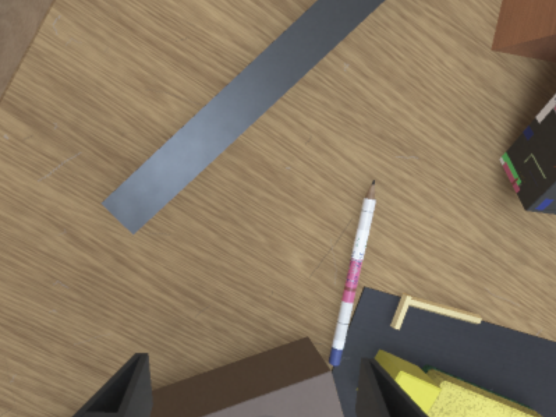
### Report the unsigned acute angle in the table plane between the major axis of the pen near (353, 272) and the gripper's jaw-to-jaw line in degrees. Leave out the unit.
81

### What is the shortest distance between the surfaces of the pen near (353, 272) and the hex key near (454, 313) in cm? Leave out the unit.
3.2

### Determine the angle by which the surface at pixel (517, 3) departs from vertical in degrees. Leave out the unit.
0

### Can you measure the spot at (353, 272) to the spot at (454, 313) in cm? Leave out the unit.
8.6

